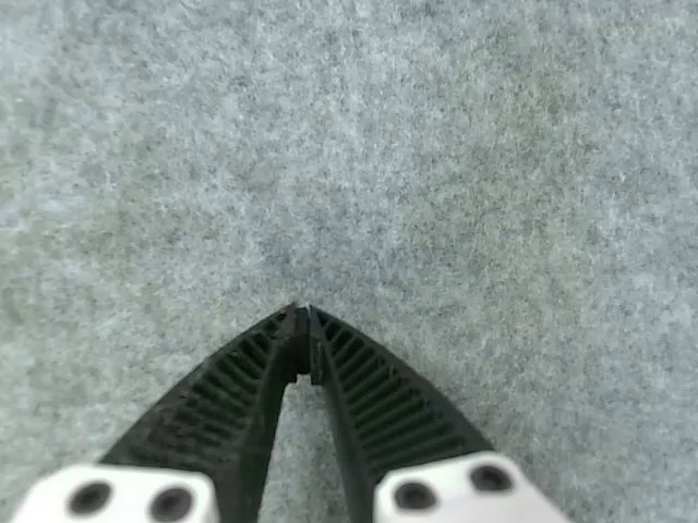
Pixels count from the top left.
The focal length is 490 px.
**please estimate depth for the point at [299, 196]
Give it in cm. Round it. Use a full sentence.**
The point at [299, 196] has a depth from the camera of 13 cm.

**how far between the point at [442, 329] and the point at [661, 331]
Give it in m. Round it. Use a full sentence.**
A straight line from the point at [442, 329] to the point at [661, 331] would be 0.06 m long.

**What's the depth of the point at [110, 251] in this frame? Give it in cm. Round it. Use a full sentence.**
From the viewpoint of this photo, the point at [110, 251] is 13 cm away.

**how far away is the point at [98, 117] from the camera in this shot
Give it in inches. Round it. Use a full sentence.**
The camera sees the point at [98, 117] at a depth of 5 in.

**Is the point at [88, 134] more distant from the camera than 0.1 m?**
yes

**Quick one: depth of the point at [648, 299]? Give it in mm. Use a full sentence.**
From the viewpoint of this photo, the point at [648, 299] is 135 mm away.

